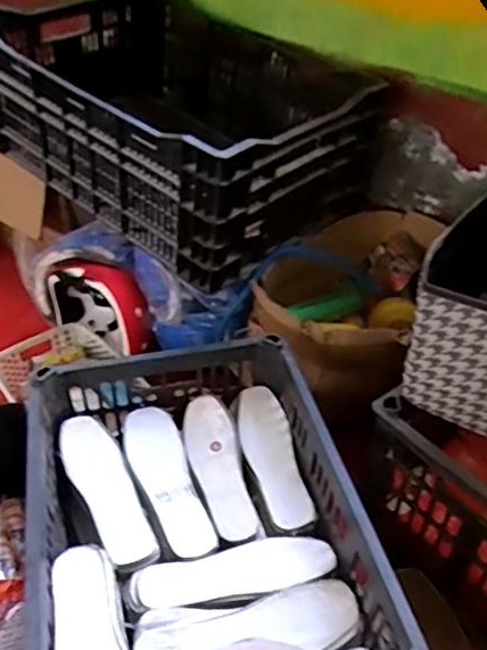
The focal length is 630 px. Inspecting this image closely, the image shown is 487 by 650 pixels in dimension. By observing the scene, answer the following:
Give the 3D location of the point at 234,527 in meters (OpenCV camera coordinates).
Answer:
(-0.011, 0.255, 0.787)

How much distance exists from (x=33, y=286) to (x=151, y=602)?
28.03 inches

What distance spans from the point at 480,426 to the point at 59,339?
2.505 feet

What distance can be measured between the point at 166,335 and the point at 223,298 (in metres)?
0.13

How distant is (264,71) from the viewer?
1169mm

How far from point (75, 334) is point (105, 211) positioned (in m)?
0.25

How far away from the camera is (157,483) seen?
785 mm

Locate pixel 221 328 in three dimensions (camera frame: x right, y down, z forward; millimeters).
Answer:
(-37, 6, 1052)

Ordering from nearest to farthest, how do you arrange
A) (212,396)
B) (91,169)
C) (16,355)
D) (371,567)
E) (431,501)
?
1. (371,567)
2. (431,501)
3. (212,396)
4. (91,169)
5. (16,355)

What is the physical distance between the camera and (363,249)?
116.4 centimetres

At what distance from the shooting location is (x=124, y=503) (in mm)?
764

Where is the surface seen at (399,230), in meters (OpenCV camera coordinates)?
(0.293, -0.176, 1.193)

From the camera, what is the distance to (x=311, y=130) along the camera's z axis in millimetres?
924

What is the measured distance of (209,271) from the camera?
3.005 feet

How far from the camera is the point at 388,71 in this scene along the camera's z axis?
1.03 meters

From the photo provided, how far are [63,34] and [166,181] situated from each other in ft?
1.21

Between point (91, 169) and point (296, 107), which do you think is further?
point (296, 107)

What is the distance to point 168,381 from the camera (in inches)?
34.50

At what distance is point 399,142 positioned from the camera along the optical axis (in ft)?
3.60

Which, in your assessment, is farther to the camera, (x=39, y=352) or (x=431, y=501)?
(x=39, y=352)

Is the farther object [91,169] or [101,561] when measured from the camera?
[91,169]

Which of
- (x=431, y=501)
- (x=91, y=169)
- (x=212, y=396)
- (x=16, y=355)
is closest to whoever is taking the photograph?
(x=431, y=501)

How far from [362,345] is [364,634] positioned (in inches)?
15.15
